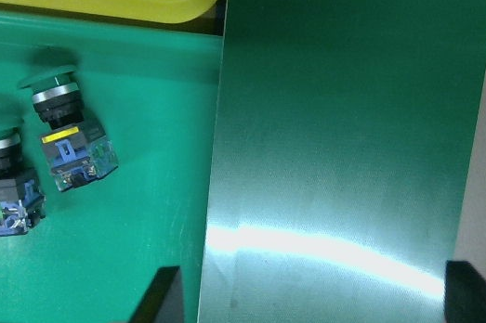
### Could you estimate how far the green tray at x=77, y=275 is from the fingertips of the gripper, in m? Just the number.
0.236

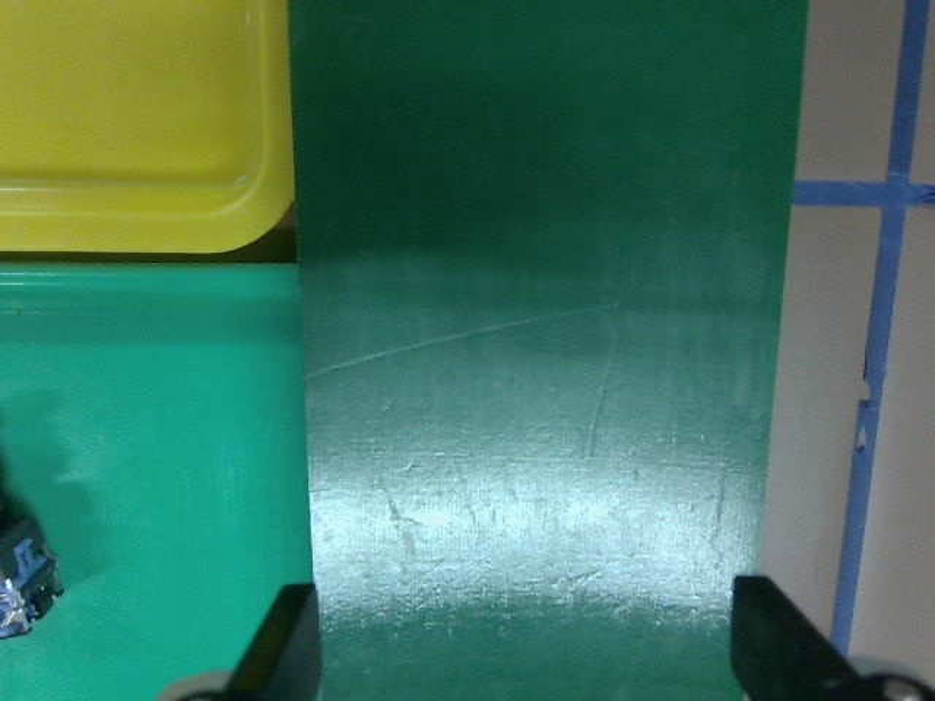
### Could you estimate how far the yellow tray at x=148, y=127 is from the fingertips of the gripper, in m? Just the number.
0.221

